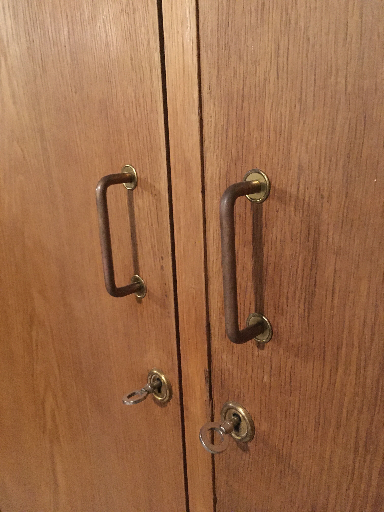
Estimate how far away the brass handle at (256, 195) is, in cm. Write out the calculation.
Edges: (246, 173), (248, 340)
True size ≈ 10.7 cm
Size in pixels = sqrt((248 - 246)^2 + (340 - 173)^2) = 167 px
Focal length ≈ 430 px
Depth = focal length * true size / size in pixels = 430 * 10.7 / 167 = 27.6 cm
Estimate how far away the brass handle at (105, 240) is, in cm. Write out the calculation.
Edges: (126, 164), (138, 296)
True size ≈ 11.3 cm
Size in pixels = sqrt((138 - 126)^2 + (296 - 164)^2) = 133 px
Depth = focal length * true size / size in pixels = 430 * 11.3 / 133 = 36.5 cm
